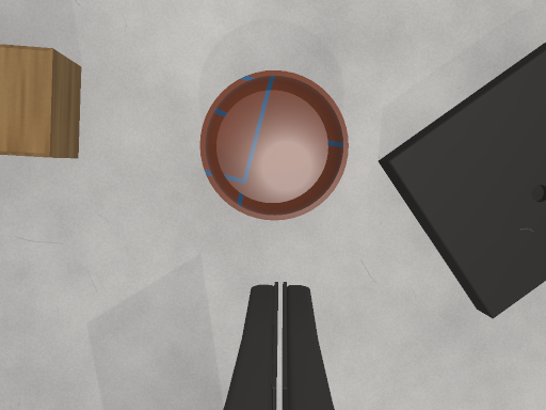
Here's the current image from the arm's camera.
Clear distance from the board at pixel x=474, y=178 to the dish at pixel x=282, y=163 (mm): 16 mm
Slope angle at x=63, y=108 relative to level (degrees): 90 degrees
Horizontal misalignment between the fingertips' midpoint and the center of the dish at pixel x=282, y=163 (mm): 38 mm
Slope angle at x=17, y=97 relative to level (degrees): 0 degrees
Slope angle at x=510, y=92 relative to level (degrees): 0 degrees
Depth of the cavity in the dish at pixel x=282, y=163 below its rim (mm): 11 mm
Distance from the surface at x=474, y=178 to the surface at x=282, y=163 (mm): 77 mm
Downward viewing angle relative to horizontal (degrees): 83 degrees
